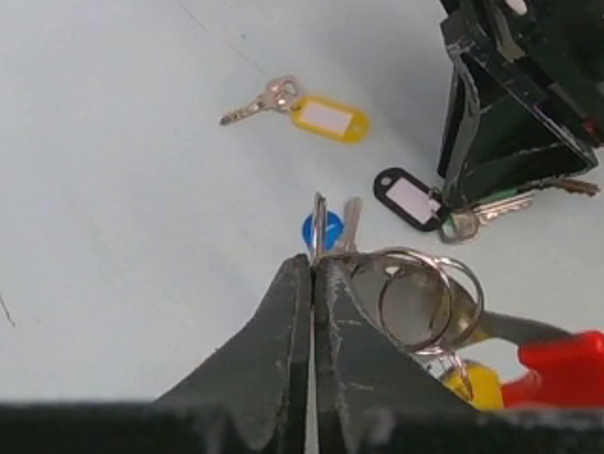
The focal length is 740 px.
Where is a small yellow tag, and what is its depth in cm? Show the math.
Location: (320, 115)
Opposite edges: (298, 109), (368, 131)
Apparent size = √((368 - 298)² + (131 - 109)²) = 73 px
True size ≈ 4.4 cm
Depth = focal length · true size / apparent size = 740 · 4.4 / 73 = 44.6 cm
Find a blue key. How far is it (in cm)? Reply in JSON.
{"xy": [333, 219], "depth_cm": 39.8}
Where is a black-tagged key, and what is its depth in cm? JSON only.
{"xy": [413, 200], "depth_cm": 39.2}
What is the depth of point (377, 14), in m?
0.469
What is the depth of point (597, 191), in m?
0.380
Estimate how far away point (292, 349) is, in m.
0.097
